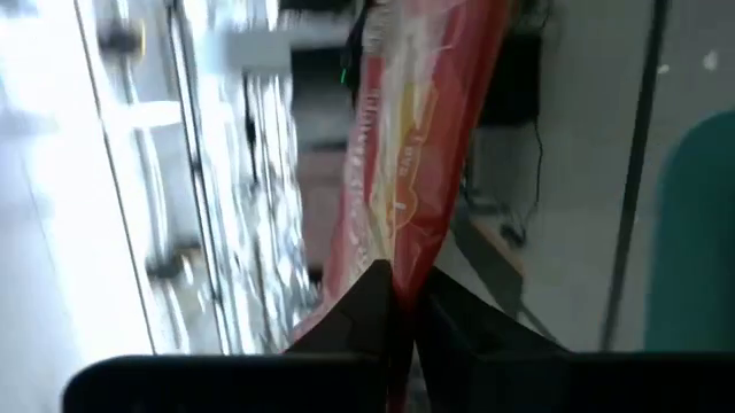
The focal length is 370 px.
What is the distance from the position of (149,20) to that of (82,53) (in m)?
0.438

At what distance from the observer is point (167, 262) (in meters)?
2.629

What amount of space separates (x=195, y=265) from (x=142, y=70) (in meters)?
1.333

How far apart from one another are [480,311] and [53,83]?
2858mm

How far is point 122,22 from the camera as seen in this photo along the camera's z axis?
223.8 centimetres

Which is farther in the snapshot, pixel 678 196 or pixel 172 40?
pixel 172 40

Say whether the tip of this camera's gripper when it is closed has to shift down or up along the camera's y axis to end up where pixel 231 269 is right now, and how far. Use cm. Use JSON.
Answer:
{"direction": "down", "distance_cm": 40.5}

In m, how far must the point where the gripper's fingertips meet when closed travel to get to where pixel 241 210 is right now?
2.622

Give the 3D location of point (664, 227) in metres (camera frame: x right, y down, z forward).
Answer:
(0.189, 0.011, 0.236)

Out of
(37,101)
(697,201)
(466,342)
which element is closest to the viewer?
(466,342)

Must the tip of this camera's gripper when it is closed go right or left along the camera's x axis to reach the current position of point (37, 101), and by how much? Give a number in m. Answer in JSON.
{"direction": "left", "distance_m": 1.892}

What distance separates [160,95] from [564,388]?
9.221ft

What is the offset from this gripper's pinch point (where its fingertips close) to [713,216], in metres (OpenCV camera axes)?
(0.205, -0.015, 0.121)

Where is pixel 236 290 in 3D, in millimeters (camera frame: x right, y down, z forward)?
(-982, 589, 2708)

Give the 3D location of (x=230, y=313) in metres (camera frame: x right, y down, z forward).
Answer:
(-1.041, 0.770, 2.749)

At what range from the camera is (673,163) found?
0.734 feet

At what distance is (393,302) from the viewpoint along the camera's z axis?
0.277 feet

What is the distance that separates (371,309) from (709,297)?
11.16 inches

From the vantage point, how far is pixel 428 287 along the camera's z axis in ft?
0.274

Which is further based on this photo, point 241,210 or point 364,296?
point 241,210

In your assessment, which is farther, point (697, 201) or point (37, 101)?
point (37, 101)

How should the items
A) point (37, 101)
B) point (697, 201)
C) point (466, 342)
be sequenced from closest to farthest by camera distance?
1. point (466, 342)
2. point (697, 201)
3. point (37, 101)

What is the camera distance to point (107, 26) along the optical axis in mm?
2234

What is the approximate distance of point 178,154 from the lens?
8.125 feet

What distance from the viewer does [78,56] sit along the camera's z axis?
2.181 meters

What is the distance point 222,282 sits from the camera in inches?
106.09

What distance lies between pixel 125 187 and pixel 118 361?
114.40 inches
